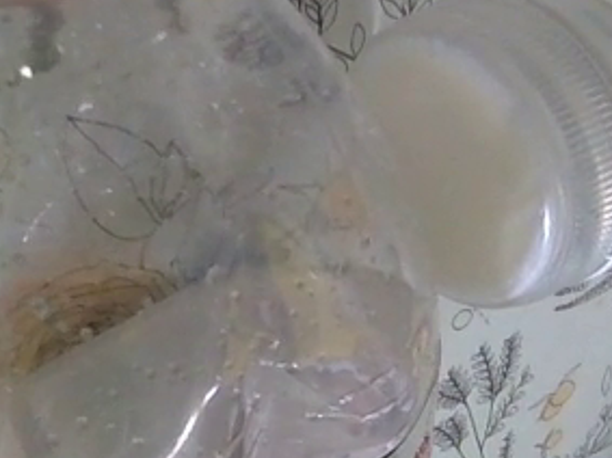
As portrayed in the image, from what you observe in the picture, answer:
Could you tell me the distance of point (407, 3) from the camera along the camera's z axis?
139mm

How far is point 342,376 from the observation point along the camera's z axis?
3.95 inches

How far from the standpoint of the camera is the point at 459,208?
10.7 centimetres

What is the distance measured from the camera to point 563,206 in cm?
10.3

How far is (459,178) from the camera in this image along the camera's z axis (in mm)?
106

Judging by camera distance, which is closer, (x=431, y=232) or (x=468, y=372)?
(x=431, y=232)

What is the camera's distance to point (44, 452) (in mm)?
86

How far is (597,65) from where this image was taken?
0.104m

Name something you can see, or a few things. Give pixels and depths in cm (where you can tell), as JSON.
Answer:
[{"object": "white-capped bottle", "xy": [524, 156], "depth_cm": 10.1}, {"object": "clear red-capped bottle", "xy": [156, 297]}]

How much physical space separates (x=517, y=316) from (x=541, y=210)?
4.51 inches

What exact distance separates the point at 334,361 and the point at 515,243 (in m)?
0.026

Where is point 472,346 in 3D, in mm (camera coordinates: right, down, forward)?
(38, 27, 206)

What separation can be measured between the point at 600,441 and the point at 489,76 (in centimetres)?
21.5

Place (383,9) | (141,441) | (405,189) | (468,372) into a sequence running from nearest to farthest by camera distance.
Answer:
(141,441) → (405,189) → (383,9) → (468,372)

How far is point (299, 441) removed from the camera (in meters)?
0.099

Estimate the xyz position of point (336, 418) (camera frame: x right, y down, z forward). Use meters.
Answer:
(0.003, 0.022, 0.101)

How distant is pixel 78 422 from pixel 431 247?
0.049 meters

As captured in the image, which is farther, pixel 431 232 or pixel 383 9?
pixel 383 9
